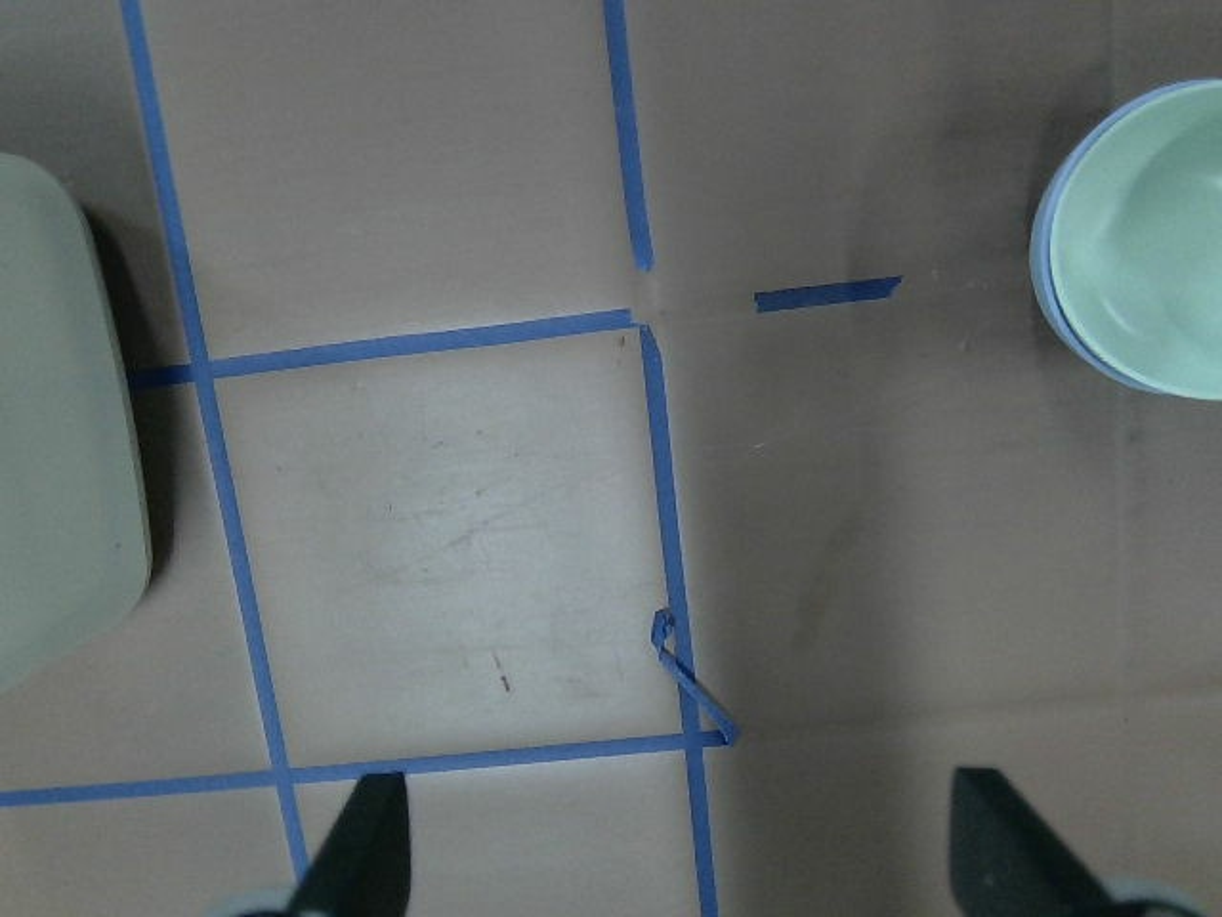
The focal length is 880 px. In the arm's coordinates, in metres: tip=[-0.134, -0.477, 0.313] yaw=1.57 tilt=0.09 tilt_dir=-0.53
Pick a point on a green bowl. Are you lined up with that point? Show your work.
Green bowl: pixel (1135, 256)
Where the gripper would land: (667, 459)
Gap right in the picture ~ 0.227 m
Gap up in the picture ~ 0.102 m
Picture right, in the arm's axes = (cos(yaw), sin(yaw)) = (cos(1.57), sin(1.57)) = (0.001, 1.000)
Picture up, in the arm's axes = (-sin(yaw), cos(yaw)) = (-1.000, 0.001)
Move = gap right * picture right + gap up * picture up = 0.227 * (0.001, 1.000) + 0.102 * (-1.000, 0.001) = (-0.102, 0.227) m
Goal = tip + move = (-0.134, -0.477) + (-0.102, 0.227) = (-0.236, -0.250) m
Length of the move = sqrt((-0.102)**2 + 0.227**2) = 0.249 m
Lined up (within 0.02 m)? 0.249 >= 0.02, so no
